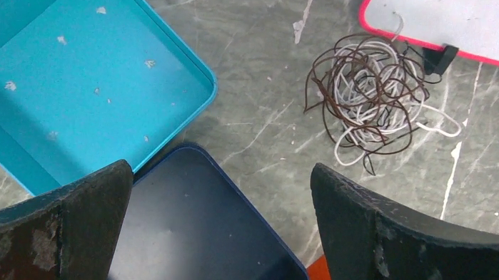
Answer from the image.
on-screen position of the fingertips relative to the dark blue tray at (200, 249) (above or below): above
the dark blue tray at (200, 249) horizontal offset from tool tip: left 0.028 m
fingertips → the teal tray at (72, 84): 0.234 m
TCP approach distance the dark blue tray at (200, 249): 0.026 m
